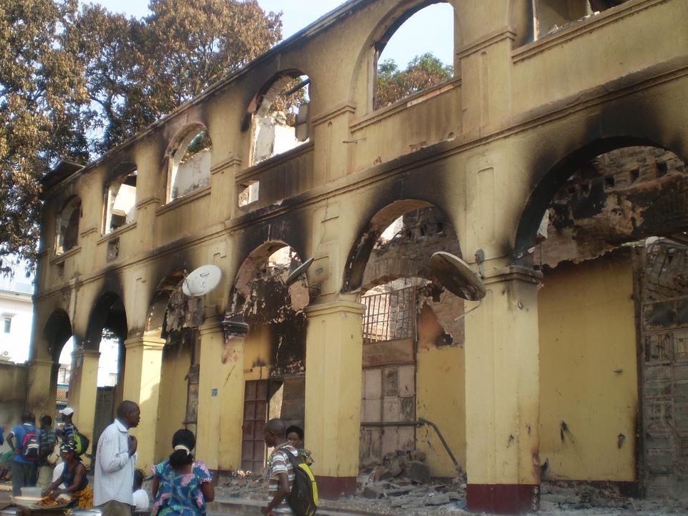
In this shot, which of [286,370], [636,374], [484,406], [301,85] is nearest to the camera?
[484,406]

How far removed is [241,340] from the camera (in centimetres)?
1426

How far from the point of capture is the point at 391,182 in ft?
36.8

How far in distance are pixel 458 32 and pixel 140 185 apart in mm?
8857

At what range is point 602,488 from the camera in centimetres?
1147

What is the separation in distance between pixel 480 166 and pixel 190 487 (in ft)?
18.4

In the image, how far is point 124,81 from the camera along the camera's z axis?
83.1 ft

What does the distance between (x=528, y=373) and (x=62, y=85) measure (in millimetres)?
14607

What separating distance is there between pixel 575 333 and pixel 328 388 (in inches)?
153

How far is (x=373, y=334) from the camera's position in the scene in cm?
1594

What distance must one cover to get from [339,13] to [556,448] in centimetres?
732

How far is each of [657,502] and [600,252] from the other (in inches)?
140

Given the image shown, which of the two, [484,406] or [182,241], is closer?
[484,406]

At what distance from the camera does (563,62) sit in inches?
370

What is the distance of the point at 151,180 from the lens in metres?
17.0

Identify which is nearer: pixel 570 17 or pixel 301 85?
pixel 570 17

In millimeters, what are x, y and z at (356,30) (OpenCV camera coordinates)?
(191, -3386, 12261)

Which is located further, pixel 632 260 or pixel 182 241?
pixel 182 241

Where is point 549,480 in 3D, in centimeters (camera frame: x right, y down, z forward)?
(305, 330, 1216)

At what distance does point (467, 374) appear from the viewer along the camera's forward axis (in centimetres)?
952

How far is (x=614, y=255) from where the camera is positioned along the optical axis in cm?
1201

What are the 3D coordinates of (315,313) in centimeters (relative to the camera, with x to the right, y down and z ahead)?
(-41, 80, 1193)

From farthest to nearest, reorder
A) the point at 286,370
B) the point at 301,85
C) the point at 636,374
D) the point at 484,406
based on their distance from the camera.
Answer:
the point at 286,370
the point at 301,85
the point at 636,374
the point at 484,406
